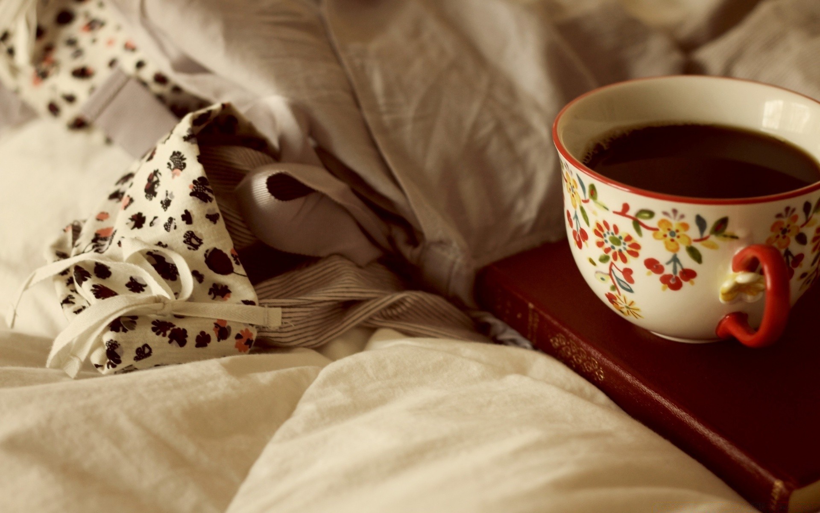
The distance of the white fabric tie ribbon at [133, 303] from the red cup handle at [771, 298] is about 25.6 cm.
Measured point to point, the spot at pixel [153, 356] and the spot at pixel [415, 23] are 24.5 cm apart.
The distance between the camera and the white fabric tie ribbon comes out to 39.0 cm.
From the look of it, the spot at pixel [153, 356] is 39.6 cm from the camera.
